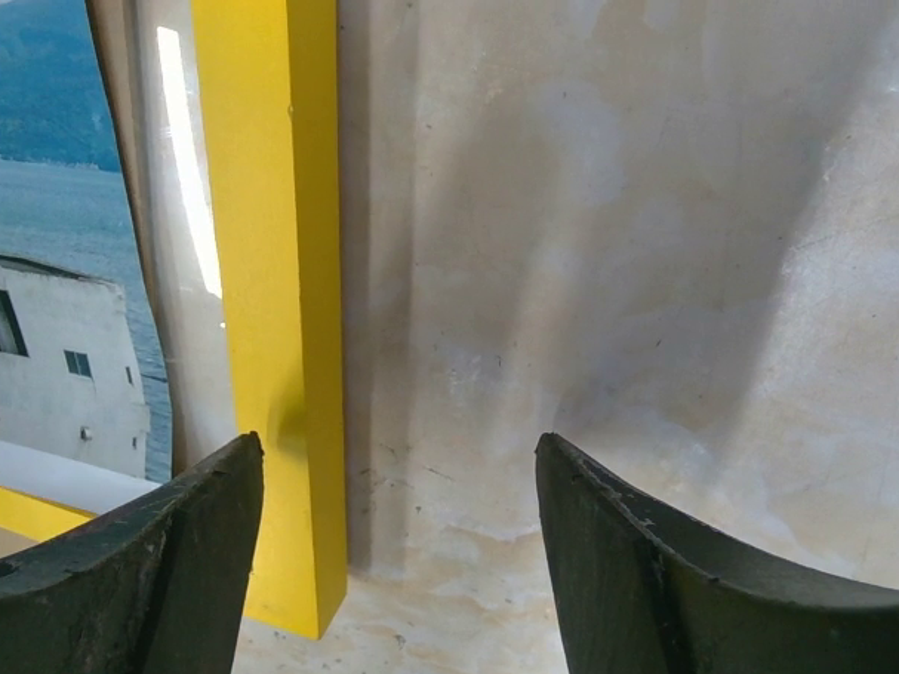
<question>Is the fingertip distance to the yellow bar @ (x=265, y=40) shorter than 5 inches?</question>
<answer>yes</answer>
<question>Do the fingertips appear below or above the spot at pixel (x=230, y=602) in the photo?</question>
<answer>above</answer>
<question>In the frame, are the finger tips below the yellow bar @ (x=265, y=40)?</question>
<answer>yes</answer>
